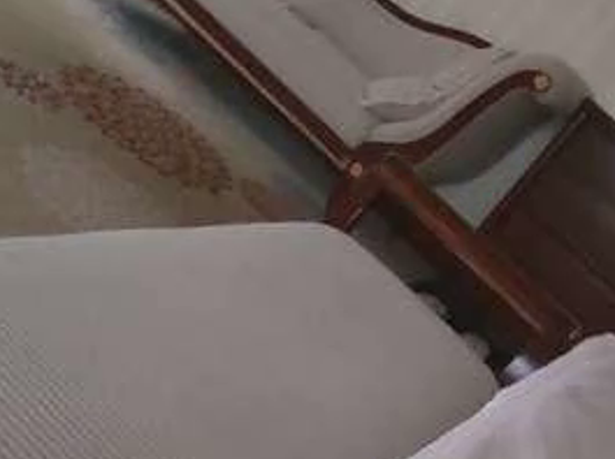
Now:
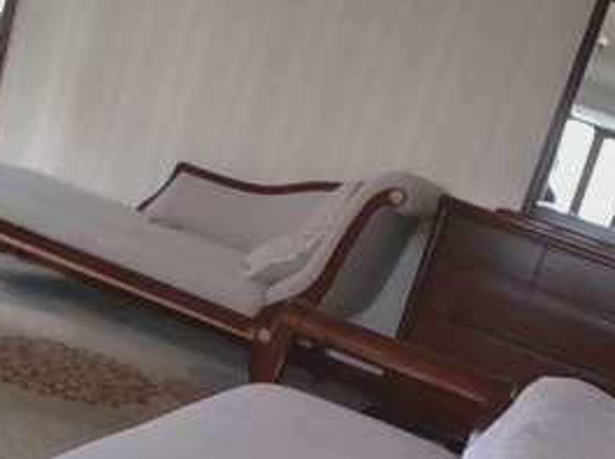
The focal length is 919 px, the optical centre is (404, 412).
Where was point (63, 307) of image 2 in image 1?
[172, 64]
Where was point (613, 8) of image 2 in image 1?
out of view
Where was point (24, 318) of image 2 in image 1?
[129, 61]
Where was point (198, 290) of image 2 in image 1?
[308, 100]
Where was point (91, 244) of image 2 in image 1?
[221, 11]
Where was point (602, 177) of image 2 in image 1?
out of view
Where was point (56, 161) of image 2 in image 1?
out of view
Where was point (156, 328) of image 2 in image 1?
[255, 120]
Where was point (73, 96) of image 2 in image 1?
out of view
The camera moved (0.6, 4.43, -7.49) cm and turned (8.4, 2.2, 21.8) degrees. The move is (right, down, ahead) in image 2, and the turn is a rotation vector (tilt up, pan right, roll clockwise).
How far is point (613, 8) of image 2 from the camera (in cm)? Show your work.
In image 1: out of view, so can't triangulate
Depth ≈ 333.5 cm
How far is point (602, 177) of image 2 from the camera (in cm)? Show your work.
In image 1: out of view, so can't triangulate
Depth ≈ 345.2 cm
